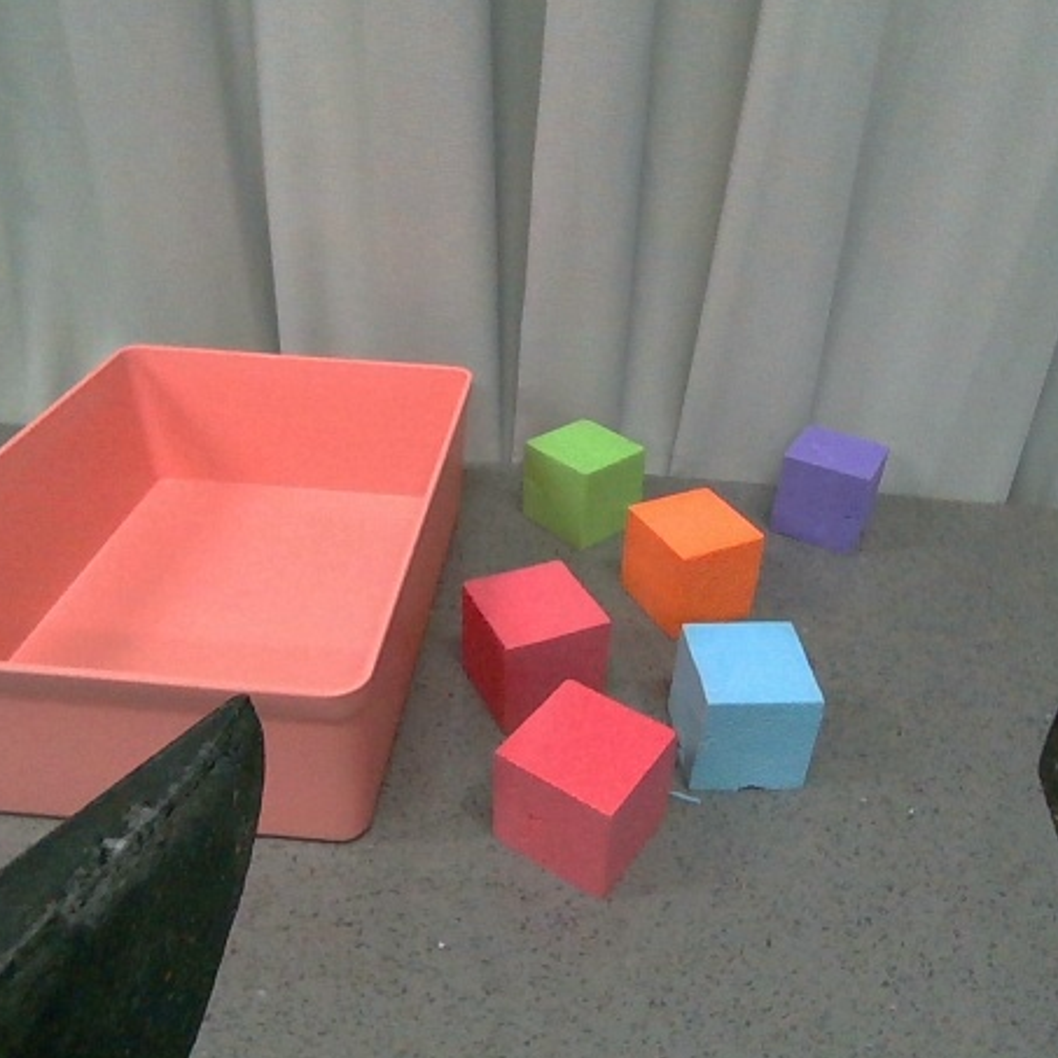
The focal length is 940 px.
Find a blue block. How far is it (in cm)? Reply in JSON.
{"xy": [743, 690], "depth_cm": 43.8}
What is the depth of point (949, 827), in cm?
45.0
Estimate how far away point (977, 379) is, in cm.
66.5
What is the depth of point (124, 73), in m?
0.602
